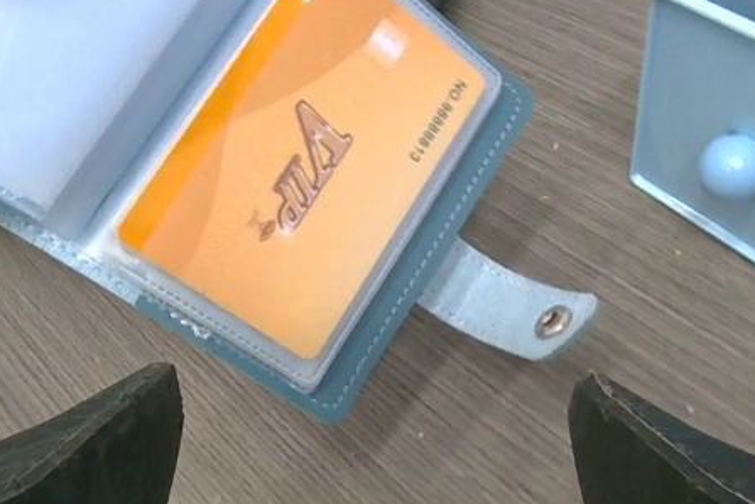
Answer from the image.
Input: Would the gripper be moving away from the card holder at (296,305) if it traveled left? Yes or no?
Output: no
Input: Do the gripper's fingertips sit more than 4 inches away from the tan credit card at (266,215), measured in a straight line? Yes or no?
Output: no
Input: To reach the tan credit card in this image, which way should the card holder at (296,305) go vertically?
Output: up
